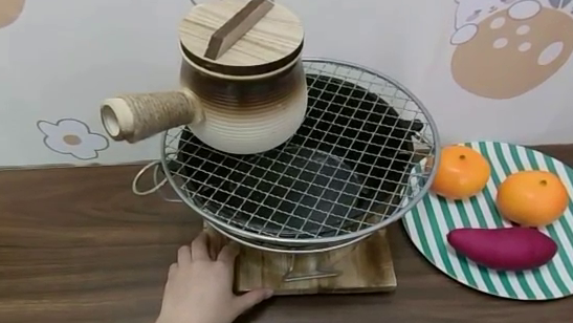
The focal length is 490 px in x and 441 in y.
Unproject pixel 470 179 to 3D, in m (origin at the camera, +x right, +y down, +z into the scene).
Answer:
(0.225, 0.025, 0.605)

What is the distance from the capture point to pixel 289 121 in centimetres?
43.3

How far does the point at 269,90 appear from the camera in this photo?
0.414 m

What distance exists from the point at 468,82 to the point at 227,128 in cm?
32.2

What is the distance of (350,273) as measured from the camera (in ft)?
1.716

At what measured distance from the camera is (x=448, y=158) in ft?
1.950

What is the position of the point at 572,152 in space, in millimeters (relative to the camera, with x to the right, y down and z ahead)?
(386, -13, 674)

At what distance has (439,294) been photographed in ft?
1.761

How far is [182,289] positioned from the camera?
0.451 metres

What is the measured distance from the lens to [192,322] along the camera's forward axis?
0.422 meters

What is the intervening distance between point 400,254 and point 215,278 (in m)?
0.230

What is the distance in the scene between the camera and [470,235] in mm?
542

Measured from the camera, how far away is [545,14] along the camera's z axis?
1.748 ft

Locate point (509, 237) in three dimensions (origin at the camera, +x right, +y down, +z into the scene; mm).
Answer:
(241, 91, 526)

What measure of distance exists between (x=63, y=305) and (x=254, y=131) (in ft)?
1.078

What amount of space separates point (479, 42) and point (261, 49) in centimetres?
29.7
